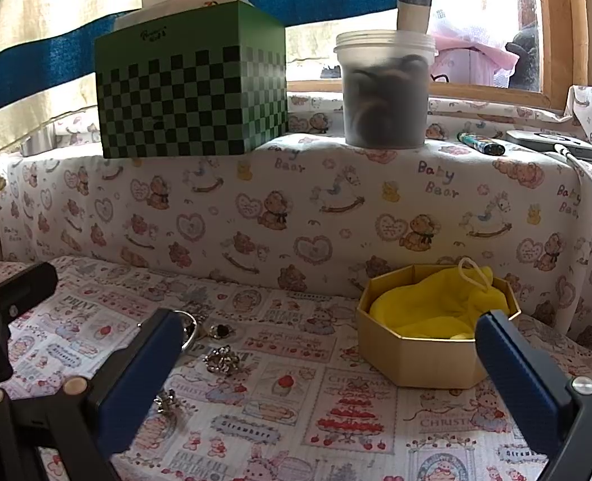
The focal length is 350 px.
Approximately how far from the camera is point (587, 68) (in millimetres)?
264

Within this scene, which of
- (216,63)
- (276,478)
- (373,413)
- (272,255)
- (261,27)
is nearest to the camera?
(276,478)

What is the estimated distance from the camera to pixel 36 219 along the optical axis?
0.434 meters

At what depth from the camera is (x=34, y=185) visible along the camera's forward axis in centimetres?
41.4

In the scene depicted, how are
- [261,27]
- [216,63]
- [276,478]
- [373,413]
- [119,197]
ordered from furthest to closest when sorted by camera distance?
[119,197] > [261,27] > [216,63] > [373,413] > [276,478]

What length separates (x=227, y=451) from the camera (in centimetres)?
17.6

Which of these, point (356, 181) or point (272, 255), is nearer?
point (356, 181)

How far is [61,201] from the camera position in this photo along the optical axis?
0.404 m

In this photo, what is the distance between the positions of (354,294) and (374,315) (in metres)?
0.080

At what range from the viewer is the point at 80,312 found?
0.978 ft

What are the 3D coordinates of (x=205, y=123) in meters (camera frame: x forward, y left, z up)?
(0.281, 0.081, 0.100)

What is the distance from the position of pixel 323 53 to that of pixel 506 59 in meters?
0.282

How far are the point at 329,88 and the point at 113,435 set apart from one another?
433mm

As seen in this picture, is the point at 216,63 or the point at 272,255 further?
the point at 272,255

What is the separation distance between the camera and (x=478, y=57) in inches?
15.03

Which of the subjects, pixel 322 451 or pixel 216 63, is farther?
pixel 216 63

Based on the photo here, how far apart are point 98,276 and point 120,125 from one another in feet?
0.607

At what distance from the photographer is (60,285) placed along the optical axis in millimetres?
343

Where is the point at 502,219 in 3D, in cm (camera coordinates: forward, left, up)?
(25.6, -17.5, 1.5)

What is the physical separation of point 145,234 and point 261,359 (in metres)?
0.214

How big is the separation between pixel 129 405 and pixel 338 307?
0.856 feet

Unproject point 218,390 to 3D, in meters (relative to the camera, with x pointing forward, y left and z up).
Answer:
(0.227, 0.057, -0.107)

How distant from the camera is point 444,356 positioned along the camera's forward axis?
0.641ft
